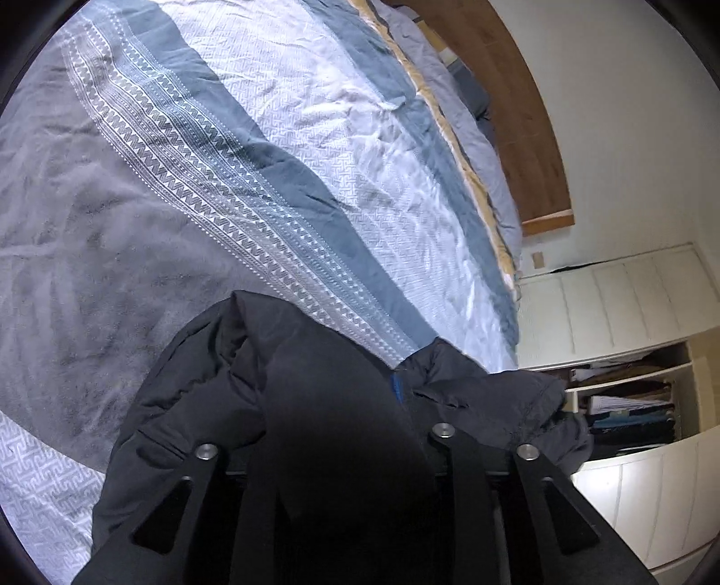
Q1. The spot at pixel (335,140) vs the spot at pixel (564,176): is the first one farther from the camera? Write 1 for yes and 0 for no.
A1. 0

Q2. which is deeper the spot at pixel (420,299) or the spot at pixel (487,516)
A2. spot at pixel (420,299)

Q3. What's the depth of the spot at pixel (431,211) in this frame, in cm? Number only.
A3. 44.2

